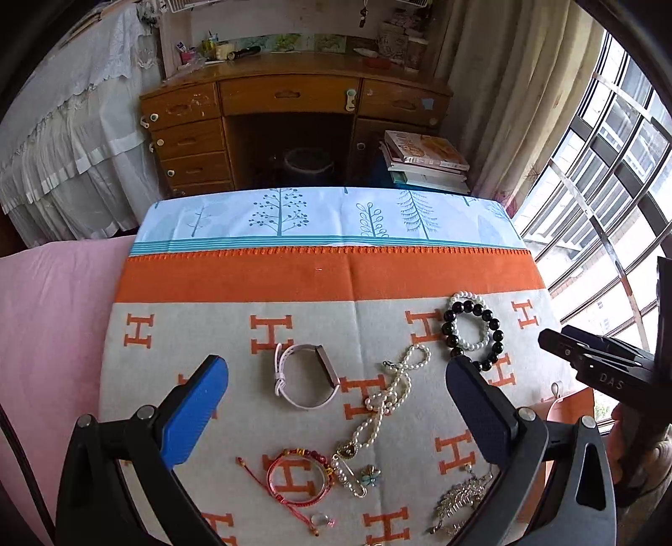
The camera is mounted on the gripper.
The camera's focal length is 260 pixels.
Tell me how far into the scene the point at (136, 381) sits, measured from the camera.
1) 21.5 centimeters
2) 31.5 centimeters
=> 1
Tell me how far into the scene the point at (356, 452) sits, measured from the camera.
1) 20.8 centimeters
2) 43.9 centimeters
=> 1
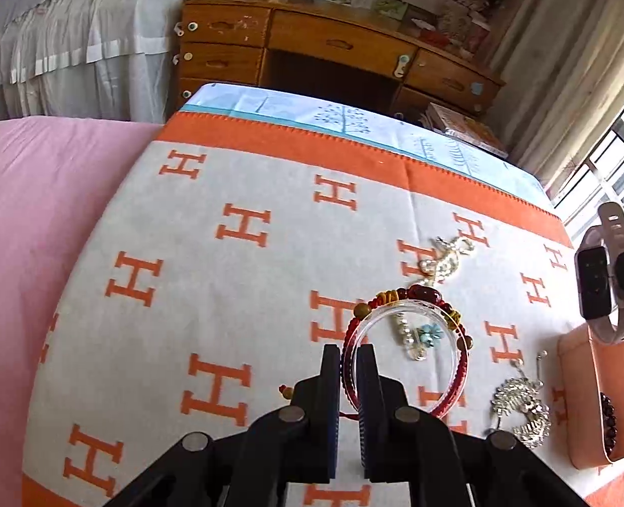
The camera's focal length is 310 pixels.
Tell me how far into the scene the point at (188, 132) sits, measured from the camera.
1) 17.5 centimeters
2) 8.7 centimeters
3) 35.2 centimeters
=> 3
Tell me how far into the scene the point at (150, 420) sits, measured from the camera.
1) 33.4 centimeters
2) 16.7 centimeters
=> 2
